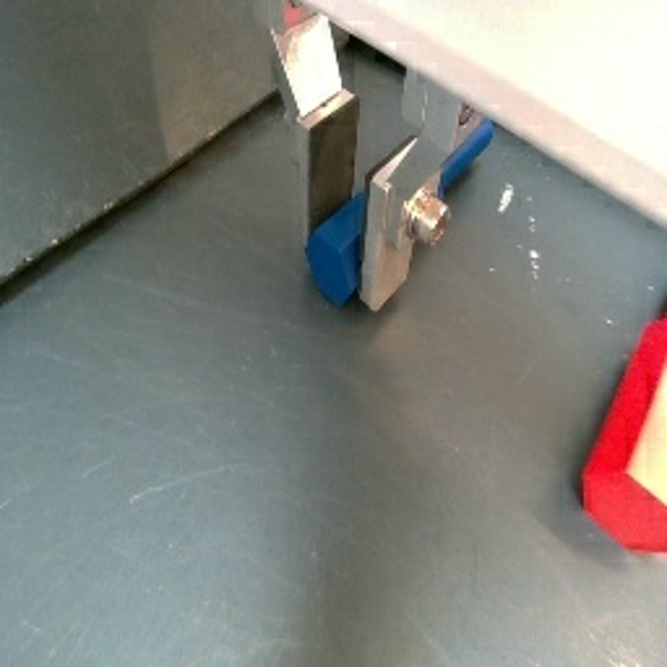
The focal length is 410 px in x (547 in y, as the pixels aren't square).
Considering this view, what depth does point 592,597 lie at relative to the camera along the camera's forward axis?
0.10m

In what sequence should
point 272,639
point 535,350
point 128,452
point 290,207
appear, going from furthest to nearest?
point 290,207
point 535,350
point 128,452
point 272,639

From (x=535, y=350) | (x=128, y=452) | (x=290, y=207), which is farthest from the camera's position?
(x=290, y=207)

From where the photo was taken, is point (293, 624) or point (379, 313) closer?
point (293, 624)

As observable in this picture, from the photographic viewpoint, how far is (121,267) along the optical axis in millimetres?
158

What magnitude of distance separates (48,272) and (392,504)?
143 mm

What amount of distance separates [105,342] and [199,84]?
10.0 centimetres

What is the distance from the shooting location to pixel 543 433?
4.96 inches

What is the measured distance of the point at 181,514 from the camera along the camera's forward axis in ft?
0.37

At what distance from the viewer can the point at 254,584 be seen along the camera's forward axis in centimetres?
10.4

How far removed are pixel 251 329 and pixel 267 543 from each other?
0.186 ft

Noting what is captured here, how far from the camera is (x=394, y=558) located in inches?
4.25

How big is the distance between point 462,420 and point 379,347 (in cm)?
3.3

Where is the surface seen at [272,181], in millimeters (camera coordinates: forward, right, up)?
(185, -24, 53)

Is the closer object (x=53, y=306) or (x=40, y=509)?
(x=40, y=509)

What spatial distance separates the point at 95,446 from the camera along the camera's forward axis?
0.12 m

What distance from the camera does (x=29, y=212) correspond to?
148 millimetres

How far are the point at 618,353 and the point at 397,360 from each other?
0.08m

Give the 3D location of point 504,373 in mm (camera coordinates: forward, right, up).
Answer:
(136, 60, -9)

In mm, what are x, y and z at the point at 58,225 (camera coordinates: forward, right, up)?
(152, -101, 31)

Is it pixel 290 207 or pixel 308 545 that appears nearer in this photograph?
pixel 308 545

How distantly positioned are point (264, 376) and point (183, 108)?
0.350 feet

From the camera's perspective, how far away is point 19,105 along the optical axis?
0.15m
